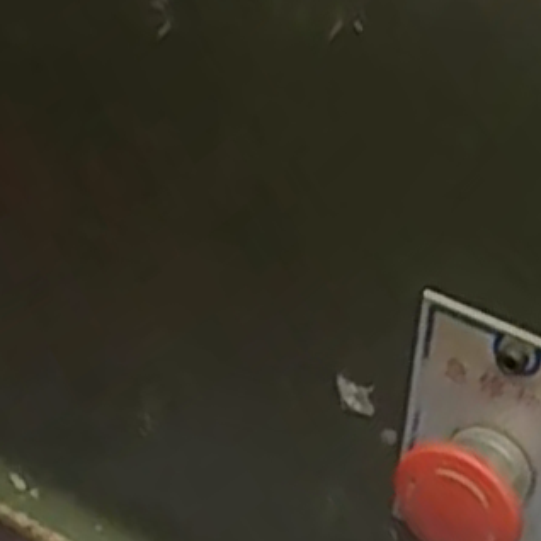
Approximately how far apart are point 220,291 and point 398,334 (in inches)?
2.90

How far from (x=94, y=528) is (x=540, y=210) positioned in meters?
0.267

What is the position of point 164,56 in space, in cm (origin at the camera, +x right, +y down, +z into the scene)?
(-2.9, -5.9, 32.4)

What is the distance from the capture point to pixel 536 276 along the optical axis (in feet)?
0.950

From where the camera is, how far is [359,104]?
0.299 meters

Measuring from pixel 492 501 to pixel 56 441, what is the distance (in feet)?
0.758

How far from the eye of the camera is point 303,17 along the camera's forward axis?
0.289 metres

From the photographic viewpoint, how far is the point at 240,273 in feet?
1.182

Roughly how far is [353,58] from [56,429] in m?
0.243

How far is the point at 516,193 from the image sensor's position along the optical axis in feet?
0.932

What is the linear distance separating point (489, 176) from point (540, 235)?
0.020 meters

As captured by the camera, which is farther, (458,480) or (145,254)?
(145,254)

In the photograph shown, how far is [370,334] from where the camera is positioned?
0.336 metres

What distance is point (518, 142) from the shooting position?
27.7cm

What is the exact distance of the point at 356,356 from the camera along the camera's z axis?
34.4cm

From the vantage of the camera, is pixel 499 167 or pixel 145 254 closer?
pixel 499 167

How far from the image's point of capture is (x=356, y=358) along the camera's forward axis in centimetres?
34.4

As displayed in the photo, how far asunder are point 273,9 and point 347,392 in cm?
12.1

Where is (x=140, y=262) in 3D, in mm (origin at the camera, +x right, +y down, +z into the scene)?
(-45, -3, 404)

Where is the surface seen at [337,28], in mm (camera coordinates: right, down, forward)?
(17, -61, 288)
